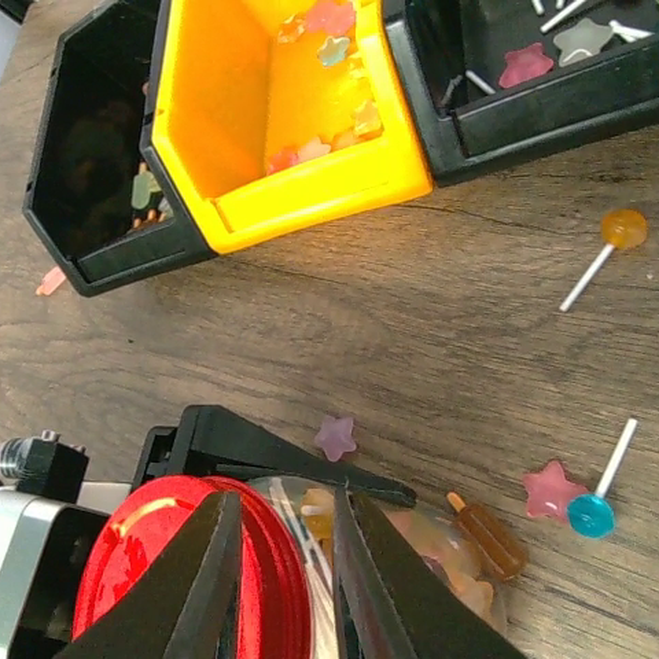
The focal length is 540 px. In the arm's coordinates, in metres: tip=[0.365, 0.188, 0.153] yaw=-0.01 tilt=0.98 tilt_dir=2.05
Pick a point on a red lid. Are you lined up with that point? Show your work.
Red lid: pixel (273, 596)
Spot straight below the gripper: (490, 535)
Offset right in the picture ≈ -0.010 m
Offset up in the picture ≈ -0.013 m
Picture right, in the arm's axes = (cos(yaw), sin(yaw)) = (cos(-0.01), sin(-0.01)) = (1.000, -0.010)
Picture up, in the arm's axes = (-sin(yaw), cos(yaw)) = (0.010, 1.000)
Move = offset right × picture right + offset up × picture up = -0.010 × (1.000, -0.010) + (-0.013) × (0.010, 1.000) = (-0.010, -0.013) m
Target = tip + move = (0.365, 0.188) + (-0.010, -0.013) = (0.355, 0.175) m
Length of the move = √((-0.010)² + (-0.013)²) = 0.016 m
Lined up (within 0.02 m)? 0.016 < 0.02, so yes
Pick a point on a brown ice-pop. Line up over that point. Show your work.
Brown ice-pop: pixel (505, 556)
Spot straight below the gripper: (490, 535)
Offset right in the picture ≈ 0.004 m
Offset up in the picture ≈ -0.007 m
Picture right, in the arm's axes = (cos(yaw), sin(yaw)) = (cos(-0.01), sin(-0.01)) = (1.000, -0.010)
Picture up, in the arm's axes = (-sin(yaw), cos(yaw)) = (0.010, 1.000)
Move = offset right × picture right + offset up × picture up = 0.004 × (1.000, -0.010) + (-0.007) × (0.010, 1.000) = (0.004, -0.007) m
Target = tip + move = (0.365, 0.188) + (0.004, -0.007) = (0.369, 0.181) m
Length of the move = √(0.004² + (-0.007)²) = 0.008 m
Lined up before the move (within 0.02 m)? 0.008 < 0.02, so yes
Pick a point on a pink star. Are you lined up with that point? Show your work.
Pink star: pixel (551, 490)
Spot straight below the gripper: (490, 535)
Offset right in the picture ≈ 0.023 m
Offset up in the picture ≈ 0.015 m
Picture right, in the arm's axes = (cos(yaw), sin(yaw)) = (cos(-0.01), sin(-0.01)) = (1.000, -0.010)
Picture up, in the arm's axes = (-sin(yaw), cos(yaw)) = (0.010, 1.000)
Move = offset right × picture right + offset up × picture up = 0.023 × (1.000, -0.010) + 0.015 × (0.010, 1.000) = (0.023, 0.015) m
Target = tip + move = (0.365, 0.188) + (0.023, 0.015) = (0.388, 0.203) m
Length of the move = √(0.023² + 0.015²) = 0.027 m
Lined up (within 0.02 m)? 0.027 ≥ 0.02, so no
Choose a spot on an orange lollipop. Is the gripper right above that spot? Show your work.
Orange lollipop: pixel (625, 227)
Spot straight below the gripper: (490, 535)
Offset right in the picture ≈ 0.065 m
Offset up in the picture ≈ 0.104 m
Picture right, in the arm's axes = (cos(yaw), sin(yaw)) = (cos(-0.01), sin(-0.01)) = (1.000, -0.010)
Picture up, in the arm's axes = (-sin(yaw), cos(yaw)) = (0.010, 1.000)
Move = offset right × picture right + offset up × picture up = 0.065 × (1.000, -0.010) + 0.104 × (0.010, 1.000) = (0.066, 0.103) m
Target = tip + move = (0.365, 0.188) + (0.066, 0.103) = (0.431, 0.291) m
Length of the move = √(0.066² + 0.103²) = 0.122 m
Lined up (within 0.02 m)? 0.122 ≥ 0.02, so no
